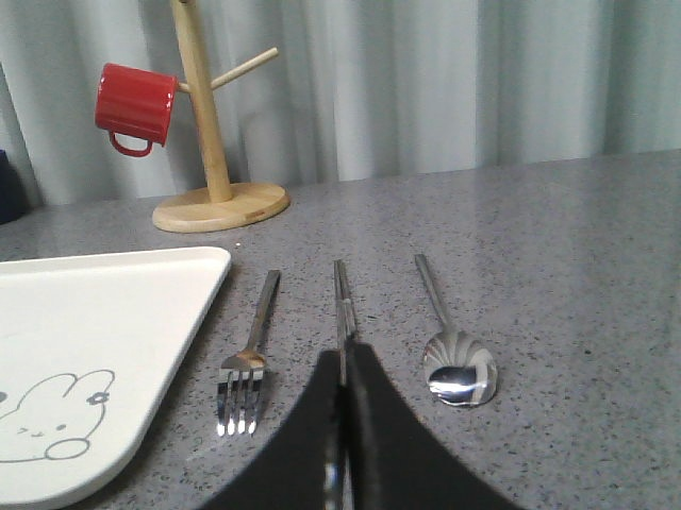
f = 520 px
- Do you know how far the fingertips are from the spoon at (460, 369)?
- approximately 16.6 cm
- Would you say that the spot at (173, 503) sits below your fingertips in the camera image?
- yes
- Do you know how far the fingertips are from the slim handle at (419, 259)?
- approximately 30.5 cm
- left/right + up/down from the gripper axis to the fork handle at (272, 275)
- 5.6 cm to the left / 9.8 cm down
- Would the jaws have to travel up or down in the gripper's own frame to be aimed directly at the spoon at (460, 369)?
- down
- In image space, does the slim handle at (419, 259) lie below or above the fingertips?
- above
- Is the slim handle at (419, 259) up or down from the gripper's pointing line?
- down
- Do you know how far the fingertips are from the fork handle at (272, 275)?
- approximately 30.1 cm
